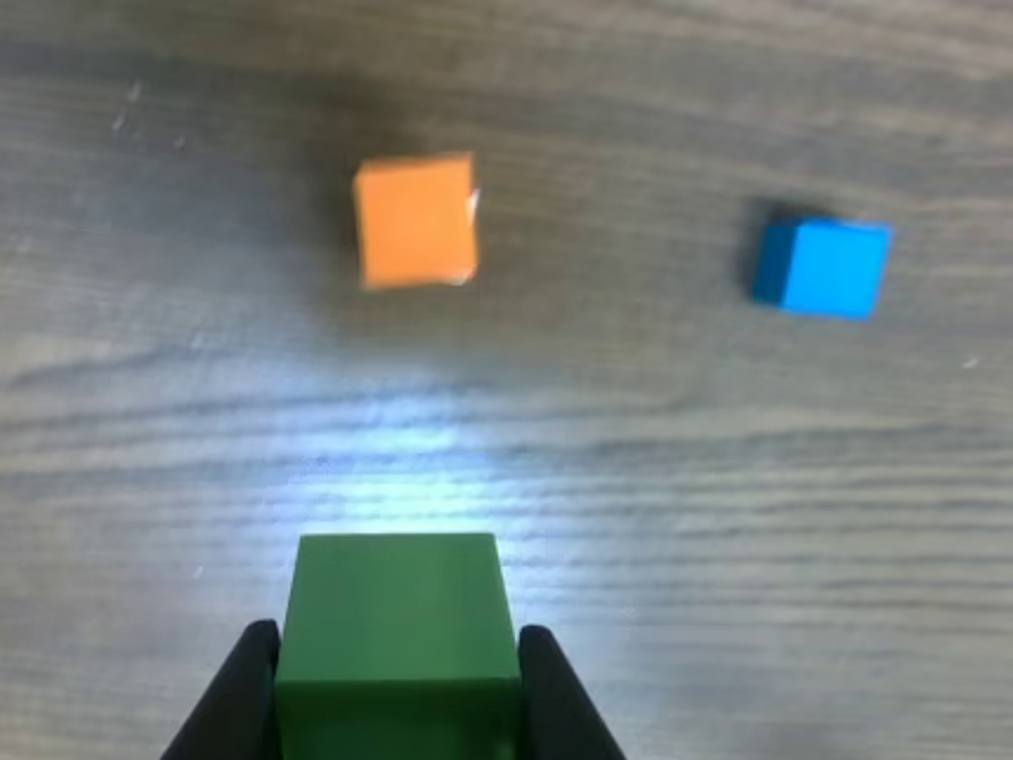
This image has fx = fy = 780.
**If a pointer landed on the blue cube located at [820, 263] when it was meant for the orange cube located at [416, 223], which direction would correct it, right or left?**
left

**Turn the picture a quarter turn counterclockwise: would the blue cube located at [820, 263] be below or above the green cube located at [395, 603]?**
above

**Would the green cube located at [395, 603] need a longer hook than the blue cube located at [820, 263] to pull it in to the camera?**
no

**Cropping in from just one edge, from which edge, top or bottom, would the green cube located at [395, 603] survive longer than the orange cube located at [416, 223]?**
top

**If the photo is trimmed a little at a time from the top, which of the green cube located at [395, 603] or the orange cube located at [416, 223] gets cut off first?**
the orange cube

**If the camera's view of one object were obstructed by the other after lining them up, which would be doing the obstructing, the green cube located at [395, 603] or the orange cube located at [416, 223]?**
the green cube

